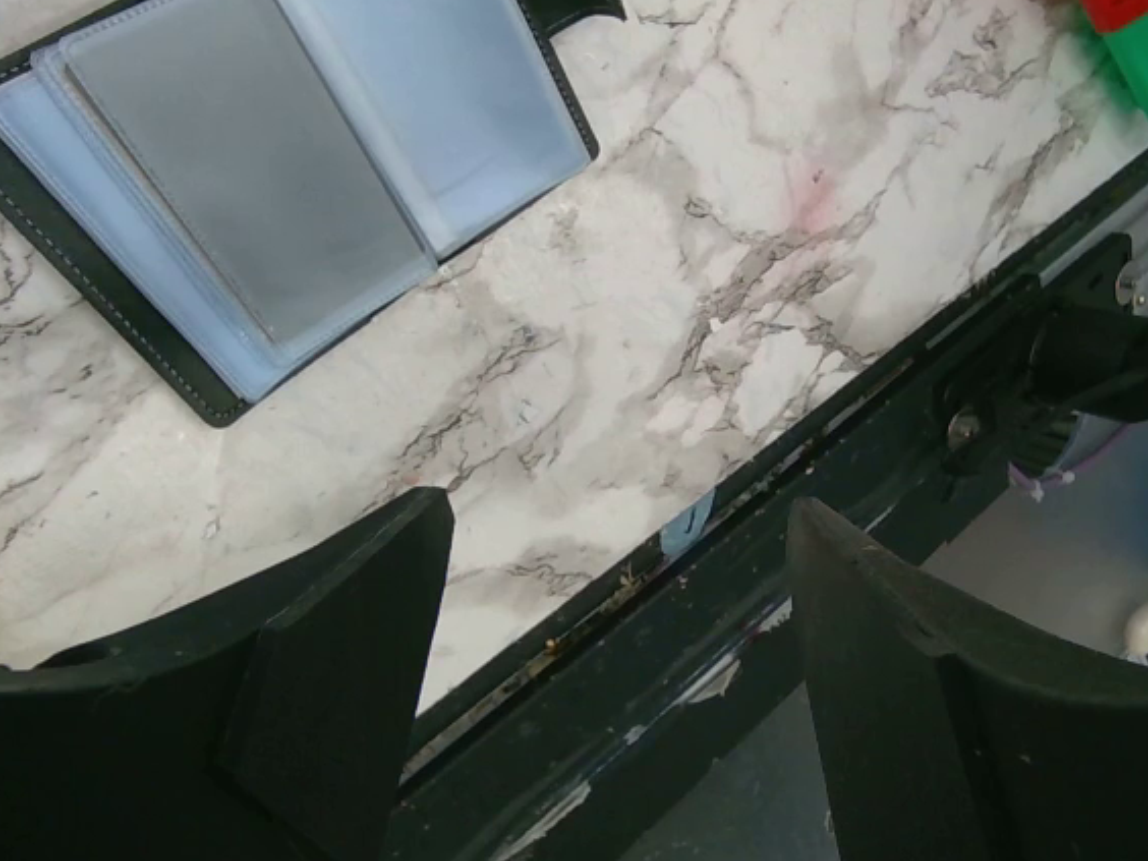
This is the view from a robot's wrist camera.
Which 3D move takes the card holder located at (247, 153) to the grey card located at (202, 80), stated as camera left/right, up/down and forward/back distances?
left 0.7 cm, then up 1.6 cm, then back 1.0 cm
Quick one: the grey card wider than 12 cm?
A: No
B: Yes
A
